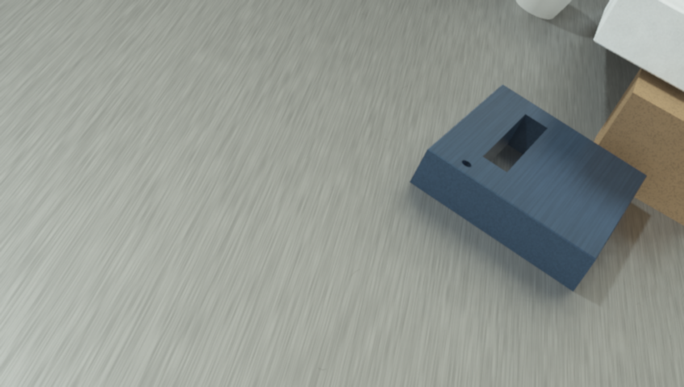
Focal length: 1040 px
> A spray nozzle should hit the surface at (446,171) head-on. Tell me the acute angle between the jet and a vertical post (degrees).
90°
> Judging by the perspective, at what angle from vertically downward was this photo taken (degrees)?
56°
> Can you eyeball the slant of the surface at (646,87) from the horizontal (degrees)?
0°
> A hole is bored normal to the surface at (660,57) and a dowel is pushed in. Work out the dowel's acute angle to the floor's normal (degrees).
76°
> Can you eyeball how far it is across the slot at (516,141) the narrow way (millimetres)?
13 mm
